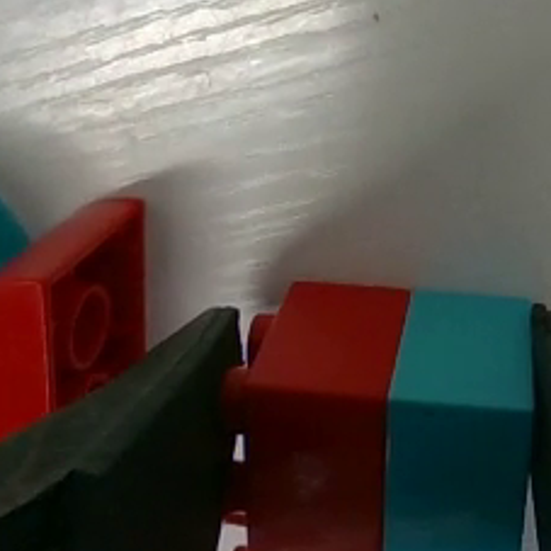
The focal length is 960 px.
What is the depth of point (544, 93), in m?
0.136
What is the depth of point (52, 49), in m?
0.145
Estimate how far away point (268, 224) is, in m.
0.150
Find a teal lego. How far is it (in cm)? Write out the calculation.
Pixel: (462, 401)
Endpoints: (387, 520), (520, 528)
Size in pixels = sqrt((520 - 387)**2 + (528 - 520)**2) = 133 px
Real size ~ 1.8 cm
Depth = focal length * real size / size in pixels = 960 * 1.8 / 133 = 13.0 cm
